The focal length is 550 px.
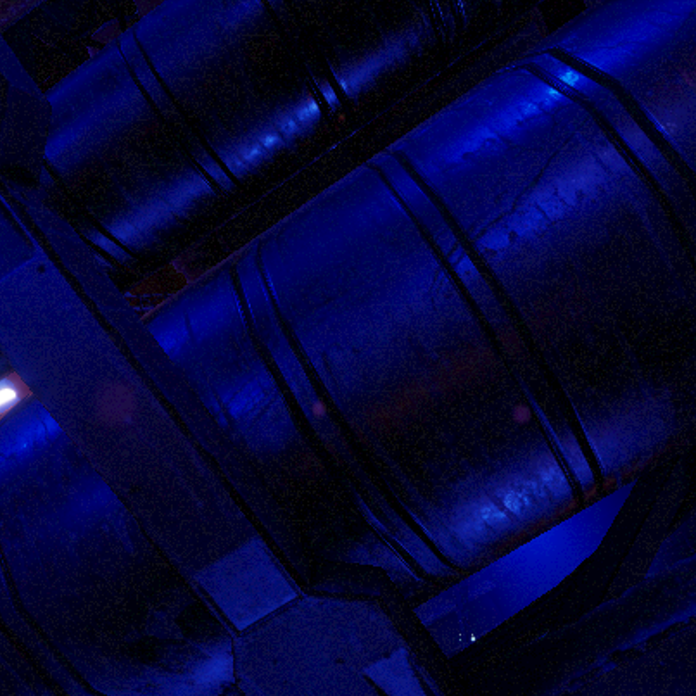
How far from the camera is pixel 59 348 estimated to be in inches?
42.2

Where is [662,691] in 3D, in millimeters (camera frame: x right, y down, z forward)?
(686, 751, 1063)

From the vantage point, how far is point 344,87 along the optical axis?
6.90 feet

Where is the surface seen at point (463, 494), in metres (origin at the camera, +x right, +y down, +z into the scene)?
(0.30, 0.38, 1.38)

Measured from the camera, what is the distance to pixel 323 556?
1397 mm

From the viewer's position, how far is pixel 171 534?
1092mm

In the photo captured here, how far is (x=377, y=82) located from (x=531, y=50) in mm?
603

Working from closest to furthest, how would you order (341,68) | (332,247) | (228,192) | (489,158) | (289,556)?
(289,556) → (489,158) → (332,247) → (341,68) → (228,192)

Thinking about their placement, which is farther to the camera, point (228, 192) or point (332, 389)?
point (228, 192)

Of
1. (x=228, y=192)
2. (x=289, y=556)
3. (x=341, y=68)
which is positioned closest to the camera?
(x=289, y=556)

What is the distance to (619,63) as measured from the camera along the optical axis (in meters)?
1.37

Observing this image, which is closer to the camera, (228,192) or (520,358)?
(520,358)

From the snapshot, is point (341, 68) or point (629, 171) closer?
point (629, 171)

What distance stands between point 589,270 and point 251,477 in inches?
35.2

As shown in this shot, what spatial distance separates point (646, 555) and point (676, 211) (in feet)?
4.11

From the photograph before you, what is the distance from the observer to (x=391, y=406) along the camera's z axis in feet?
4.37

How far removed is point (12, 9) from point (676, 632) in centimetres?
297

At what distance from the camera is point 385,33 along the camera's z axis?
2024mm

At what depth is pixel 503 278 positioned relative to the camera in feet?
4.24

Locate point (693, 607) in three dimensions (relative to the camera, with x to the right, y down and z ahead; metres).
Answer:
(0.75, 0.56, 1.07)

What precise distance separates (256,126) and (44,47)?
283 feet

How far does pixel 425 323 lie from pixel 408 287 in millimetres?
103

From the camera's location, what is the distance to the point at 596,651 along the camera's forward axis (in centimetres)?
112
